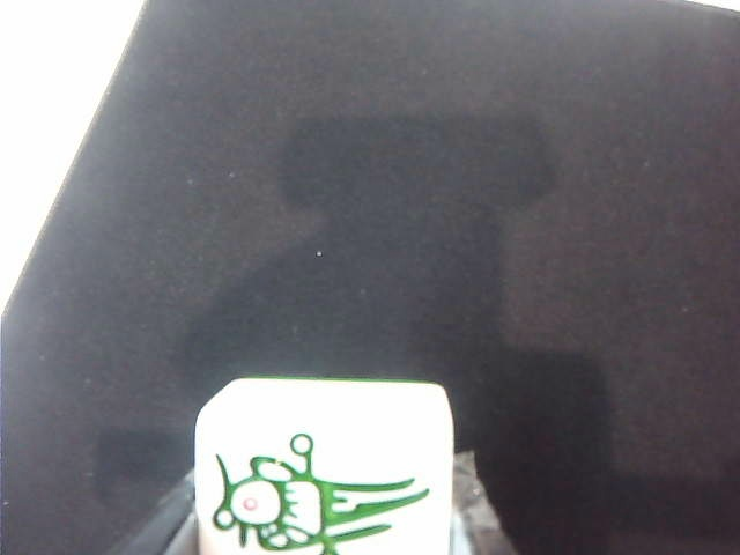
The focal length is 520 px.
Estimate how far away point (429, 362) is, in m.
0.15
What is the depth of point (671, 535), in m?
0.14
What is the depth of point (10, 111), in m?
0.20
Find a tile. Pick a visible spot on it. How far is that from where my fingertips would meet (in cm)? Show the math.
Where the fingertips would meet: pixel (328, 489), depth: about 9.5 cm
Tile: pixel (322, 468), depth: about 8.8 cm
Ahead = object depth - fingertip depth = 8.8 - 9.5 = -0.7 cm
Right of the fingertips: about 0.0 cm
Down from the fingertips: about -0.6 cm
Straight-line distance = sqrt(ahead^2 + right^2 + down^2) = sqrt((-0.7)^2 + 0.0^2 + (-0.6)^2) = 0.9 cm
